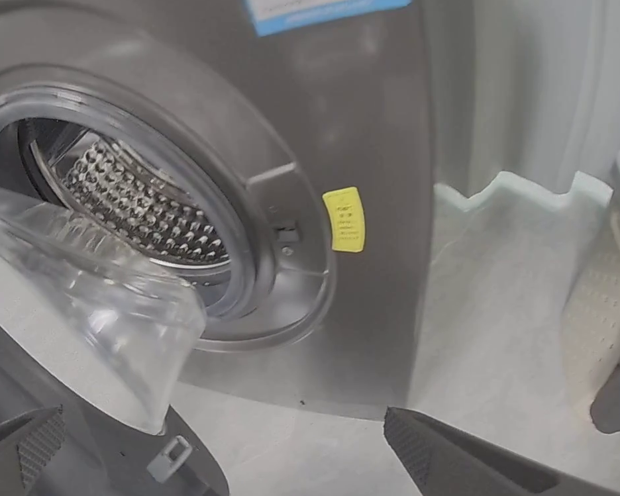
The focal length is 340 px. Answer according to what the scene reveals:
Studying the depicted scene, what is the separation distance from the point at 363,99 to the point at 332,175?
4.9 centimetres

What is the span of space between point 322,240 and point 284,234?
27 mm

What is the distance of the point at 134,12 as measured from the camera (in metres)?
0.130

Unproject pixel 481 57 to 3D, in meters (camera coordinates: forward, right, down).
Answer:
(0.592, 0.340, -0.346)

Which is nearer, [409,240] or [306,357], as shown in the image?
[409,240]

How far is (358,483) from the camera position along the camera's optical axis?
50.9 centimetres

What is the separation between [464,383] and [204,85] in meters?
0.628

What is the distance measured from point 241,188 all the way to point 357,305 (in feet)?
0.450

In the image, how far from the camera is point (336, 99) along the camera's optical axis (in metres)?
0.159

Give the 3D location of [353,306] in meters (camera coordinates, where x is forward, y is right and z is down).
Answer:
(0.291, 0.037, 0.048)

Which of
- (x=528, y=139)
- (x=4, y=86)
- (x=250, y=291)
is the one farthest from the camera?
(x=528, y=139)

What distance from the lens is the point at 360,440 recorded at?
0.557 m

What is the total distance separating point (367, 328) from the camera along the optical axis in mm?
315

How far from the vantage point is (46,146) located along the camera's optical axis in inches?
13.96

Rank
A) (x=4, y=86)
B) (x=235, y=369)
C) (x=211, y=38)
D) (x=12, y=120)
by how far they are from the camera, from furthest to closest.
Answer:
(x=235, y=369), (x=12, y=120), (x=4, y=86), (x=211, y=38)

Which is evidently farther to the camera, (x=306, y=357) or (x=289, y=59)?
(x=306, y=357)

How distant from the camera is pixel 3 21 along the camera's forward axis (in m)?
0.130

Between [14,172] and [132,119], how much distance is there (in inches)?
9.47

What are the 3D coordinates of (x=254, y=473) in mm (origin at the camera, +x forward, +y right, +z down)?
(541, -78, 396)

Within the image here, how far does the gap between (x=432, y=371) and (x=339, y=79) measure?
591 millimetres

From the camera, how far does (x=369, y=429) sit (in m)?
0.568

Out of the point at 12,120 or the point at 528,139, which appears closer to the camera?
the point at 12,120

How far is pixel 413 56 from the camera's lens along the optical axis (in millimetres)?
138
